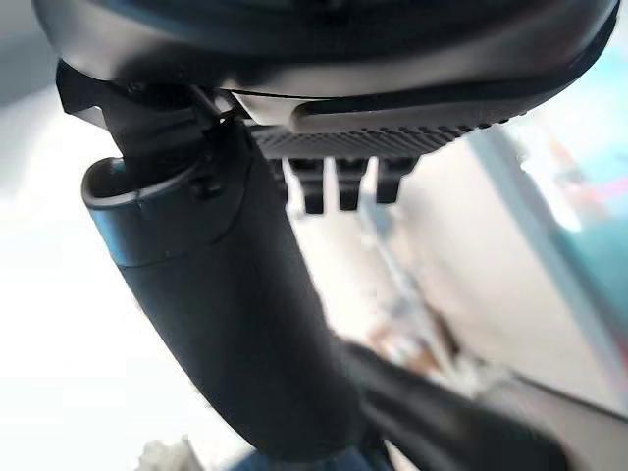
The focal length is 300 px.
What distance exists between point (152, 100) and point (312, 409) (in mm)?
92

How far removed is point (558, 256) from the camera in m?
0.787

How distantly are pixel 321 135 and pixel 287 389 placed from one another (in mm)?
71

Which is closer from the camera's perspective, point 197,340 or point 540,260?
point 197,340

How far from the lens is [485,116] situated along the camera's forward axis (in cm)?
5.8

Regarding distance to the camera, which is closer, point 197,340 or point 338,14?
point 338,14

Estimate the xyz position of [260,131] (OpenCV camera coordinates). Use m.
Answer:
(-0.012, -0.025, 0.066)

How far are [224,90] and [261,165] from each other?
0.060 ft

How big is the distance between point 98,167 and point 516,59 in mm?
80

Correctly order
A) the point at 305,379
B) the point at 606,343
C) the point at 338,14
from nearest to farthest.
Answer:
the point at 338,14 → the point at 305,379 → the point at 606,343

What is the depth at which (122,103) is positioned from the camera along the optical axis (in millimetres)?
53

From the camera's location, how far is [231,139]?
6.2cm

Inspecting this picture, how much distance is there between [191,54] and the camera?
0.042 meters

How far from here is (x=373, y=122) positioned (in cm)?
6.1

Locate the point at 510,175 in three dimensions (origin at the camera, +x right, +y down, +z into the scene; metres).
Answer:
(0.529, -0.188, 0.797)

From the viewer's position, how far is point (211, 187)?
0.062 meters

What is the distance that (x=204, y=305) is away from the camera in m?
0.070

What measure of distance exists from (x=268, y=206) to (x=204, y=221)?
0.015 m

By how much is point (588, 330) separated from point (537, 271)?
191 mm

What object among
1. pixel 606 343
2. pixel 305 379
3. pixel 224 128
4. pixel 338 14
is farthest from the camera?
pixel 606 343

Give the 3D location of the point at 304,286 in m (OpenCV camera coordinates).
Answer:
(-0.002, 0.011, 0.082)

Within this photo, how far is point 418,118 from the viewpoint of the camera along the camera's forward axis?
0.200 ft

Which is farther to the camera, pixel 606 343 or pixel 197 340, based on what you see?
pixel 606 343
